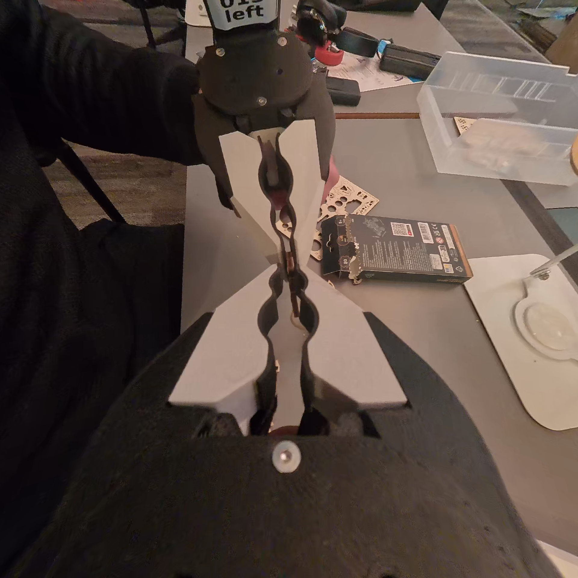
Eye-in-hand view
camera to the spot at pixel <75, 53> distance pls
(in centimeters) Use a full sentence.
The spot at pixel <75, 53> is at a depth of 23.4 cm.
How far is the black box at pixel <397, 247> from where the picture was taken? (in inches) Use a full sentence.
From where the picture was taken, the black box at pixel <397, 247> is about 13.3 in away.
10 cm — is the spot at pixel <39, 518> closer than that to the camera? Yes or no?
no
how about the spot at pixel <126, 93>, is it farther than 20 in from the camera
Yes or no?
no
